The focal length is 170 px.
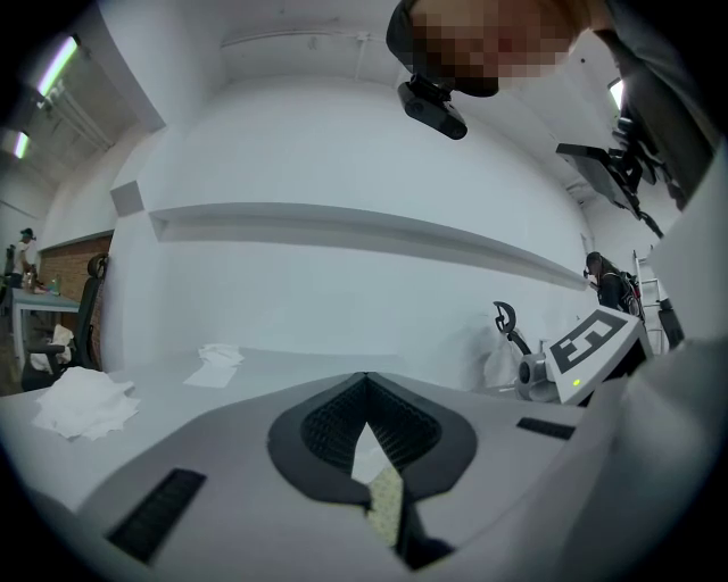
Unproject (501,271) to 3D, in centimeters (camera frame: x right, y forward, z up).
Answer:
(109.6, 116.9, 16.0)

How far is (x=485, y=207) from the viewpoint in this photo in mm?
1001

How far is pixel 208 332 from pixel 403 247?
4.065 feet

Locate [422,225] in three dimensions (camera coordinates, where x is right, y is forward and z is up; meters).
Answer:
(0.331, 0.926, 0.377)

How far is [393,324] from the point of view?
0.953 metres

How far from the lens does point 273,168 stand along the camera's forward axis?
0.752 meters

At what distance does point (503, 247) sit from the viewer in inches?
41.70

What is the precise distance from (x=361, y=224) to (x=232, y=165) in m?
0.852

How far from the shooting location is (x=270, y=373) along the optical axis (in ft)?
1.732

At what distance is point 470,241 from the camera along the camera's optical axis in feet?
3.456

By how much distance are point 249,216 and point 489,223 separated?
5.034 ft

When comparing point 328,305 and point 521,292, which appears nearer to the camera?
point 328,305

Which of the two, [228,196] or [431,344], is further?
[431,344]

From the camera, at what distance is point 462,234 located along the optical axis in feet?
3.188

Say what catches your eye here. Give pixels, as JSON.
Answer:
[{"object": "pack", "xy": [385, 500]}]

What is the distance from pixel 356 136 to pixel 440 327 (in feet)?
4.356

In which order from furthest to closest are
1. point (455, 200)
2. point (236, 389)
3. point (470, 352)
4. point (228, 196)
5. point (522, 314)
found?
point (522, 314), point (470, 352), point (455, 200), point (228, 196), point (236, 389)

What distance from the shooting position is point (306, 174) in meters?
0.782
